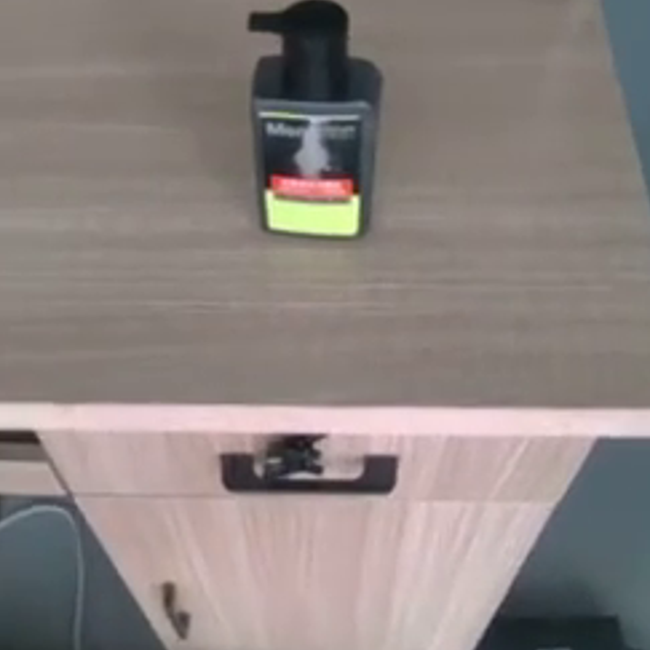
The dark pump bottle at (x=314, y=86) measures 6 centimeters across.
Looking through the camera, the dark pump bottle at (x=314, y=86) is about 41 centimeters away.
